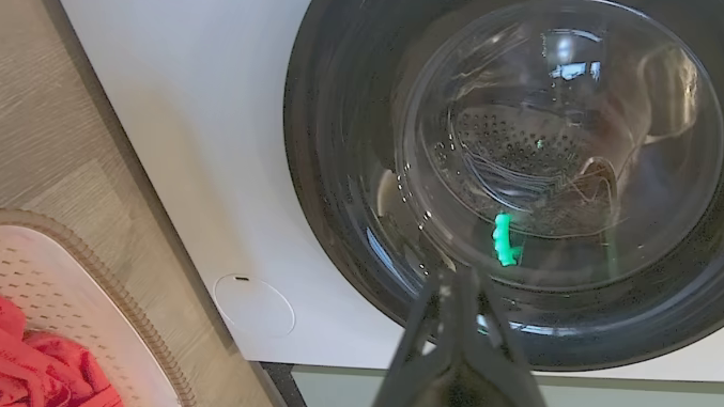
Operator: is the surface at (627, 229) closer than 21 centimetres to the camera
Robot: No
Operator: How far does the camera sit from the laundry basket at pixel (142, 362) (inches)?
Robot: 20.4 inches
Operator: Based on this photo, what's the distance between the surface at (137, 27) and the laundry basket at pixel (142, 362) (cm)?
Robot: 31.3 centimetres
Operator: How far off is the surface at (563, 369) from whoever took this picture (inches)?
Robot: 21.8 inches
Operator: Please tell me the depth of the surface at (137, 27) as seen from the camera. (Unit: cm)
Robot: 55.0 centimetres
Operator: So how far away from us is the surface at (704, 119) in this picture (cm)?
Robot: 41.4 centimetres
